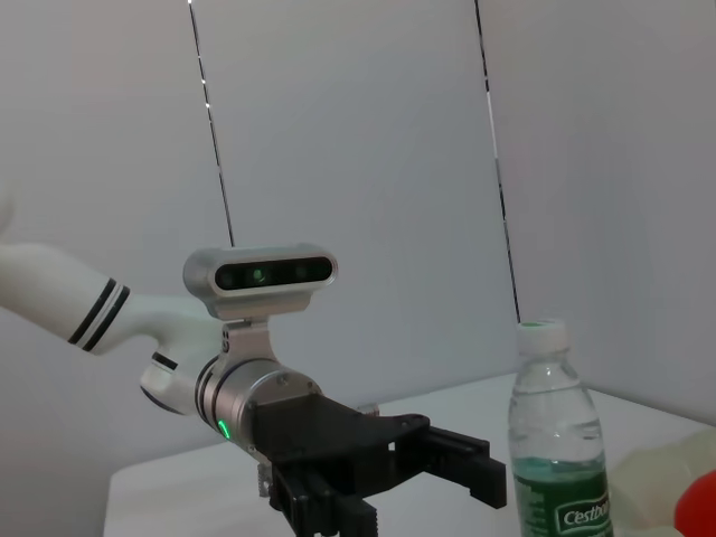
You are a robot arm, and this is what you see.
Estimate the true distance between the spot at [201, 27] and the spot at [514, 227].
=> 51.3 cm
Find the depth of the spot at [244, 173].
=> 90.2 cm
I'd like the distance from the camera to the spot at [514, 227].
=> 100.4 cm
